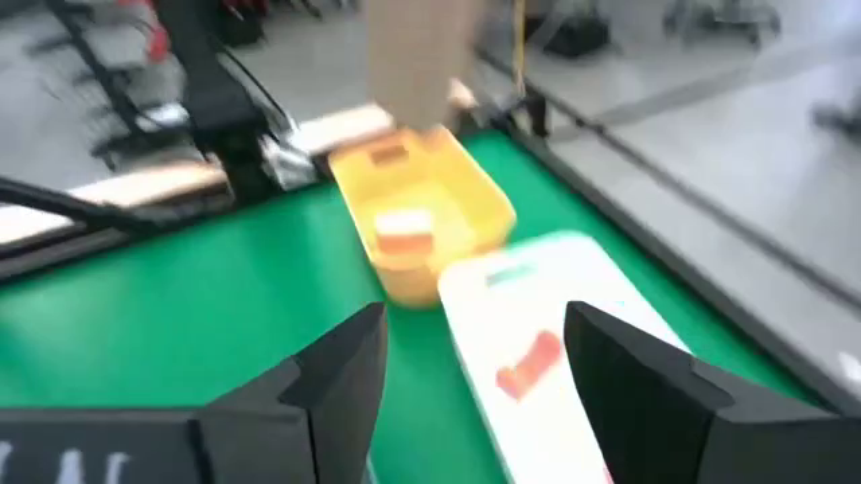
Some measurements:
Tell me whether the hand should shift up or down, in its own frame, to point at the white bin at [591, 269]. Down.
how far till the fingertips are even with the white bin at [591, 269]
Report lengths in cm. Approximately 23.3 centimetres.
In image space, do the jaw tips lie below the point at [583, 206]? Yes.
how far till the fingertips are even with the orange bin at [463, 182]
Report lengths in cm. Approximately 37.3 centimetres.
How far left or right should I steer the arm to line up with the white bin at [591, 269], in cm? Right by 12.0 centimetres.
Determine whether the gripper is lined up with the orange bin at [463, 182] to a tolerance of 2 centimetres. No.
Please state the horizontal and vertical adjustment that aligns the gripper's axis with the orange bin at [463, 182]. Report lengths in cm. Right by 2.4 centimetres; down by 4.8 centimetres.
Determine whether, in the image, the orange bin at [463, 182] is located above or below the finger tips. Above.
